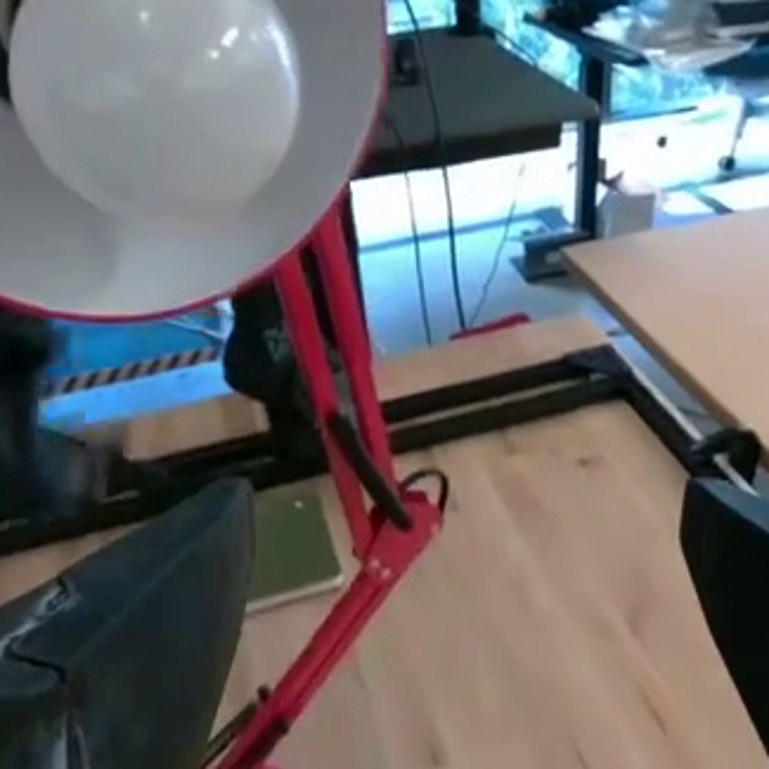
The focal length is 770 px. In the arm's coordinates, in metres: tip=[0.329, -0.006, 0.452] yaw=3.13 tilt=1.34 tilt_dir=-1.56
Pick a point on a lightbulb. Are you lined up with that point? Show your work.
Lightbulb: pixel (145, 62)
Where the gripper would land if lowered vertically: below the picture
Error right in the picture ~ -0.062 m
Error up in the picture ~ 0.093 m
Picture right, in the arm's axes = (cos(yaw), sin(yaw)) = (cos(3.13), sin(3.13)) = (-1.000, 0.012)
Picture up, in the arm's axes = (-sin(yaw), cos(yaw)) = (-0.012, -1.000)
Move = error right * picture right + error up * picture up = -0.062 * (-1.000, 0.012) + 0.093 * (-0.012, -1.000) = (0.061, -0.094) m
Goal = tip + move = (0.329, -0.006) + (0.061, -0.094) = (0.390, -0.100) m
Length of the move = sqrt(0.061**2 + (-0.094)**2) = 0.112 m
Lined up (within 0.02 m)? 0.112 >= 0.02, so no
